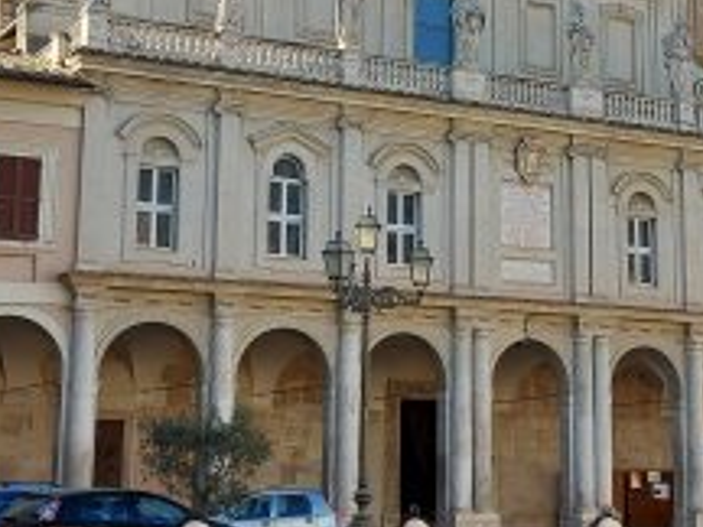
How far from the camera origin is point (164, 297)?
92.0 ft

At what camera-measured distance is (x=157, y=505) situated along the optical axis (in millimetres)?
20930

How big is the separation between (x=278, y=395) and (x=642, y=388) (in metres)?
8.33

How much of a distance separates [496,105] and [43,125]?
8400mm

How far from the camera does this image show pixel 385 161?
3030cm

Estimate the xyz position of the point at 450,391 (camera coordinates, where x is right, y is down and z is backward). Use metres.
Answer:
(1.79, 2.29, -30.17)

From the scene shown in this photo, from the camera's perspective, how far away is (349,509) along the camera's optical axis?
2895 cm

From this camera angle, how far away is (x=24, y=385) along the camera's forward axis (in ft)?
95.5

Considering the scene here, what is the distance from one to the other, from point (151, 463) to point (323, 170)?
20.1 ft

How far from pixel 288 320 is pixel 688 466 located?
8.82 m

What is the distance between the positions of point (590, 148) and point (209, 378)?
9008mm

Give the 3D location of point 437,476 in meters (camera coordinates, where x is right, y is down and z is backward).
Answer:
(1.61, 3.94, -31.34)

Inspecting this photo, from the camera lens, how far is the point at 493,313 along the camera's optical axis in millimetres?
30565

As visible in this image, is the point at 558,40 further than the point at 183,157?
Yes

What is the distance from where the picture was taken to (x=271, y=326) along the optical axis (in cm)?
2890

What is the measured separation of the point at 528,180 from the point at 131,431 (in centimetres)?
858

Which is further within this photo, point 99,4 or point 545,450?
point 545,450

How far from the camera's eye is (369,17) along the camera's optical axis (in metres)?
32.2

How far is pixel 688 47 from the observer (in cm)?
3462

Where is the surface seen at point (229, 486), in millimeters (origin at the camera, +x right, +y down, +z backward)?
(-1884, 3466, -26629)
